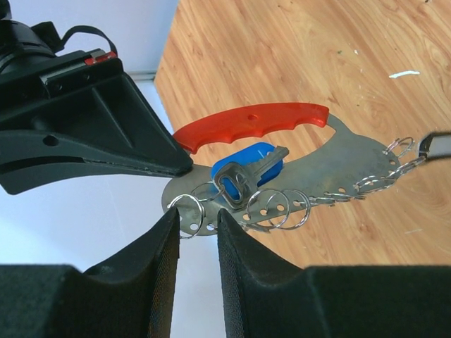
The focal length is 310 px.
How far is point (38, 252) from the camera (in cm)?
70.9
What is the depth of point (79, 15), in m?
0.79
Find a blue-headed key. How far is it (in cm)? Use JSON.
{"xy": [244, 163], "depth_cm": 17.2}
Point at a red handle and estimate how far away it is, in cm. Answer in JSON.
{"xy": [254, 123], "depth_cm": 20.2}
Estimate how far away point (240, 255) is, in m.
0.09
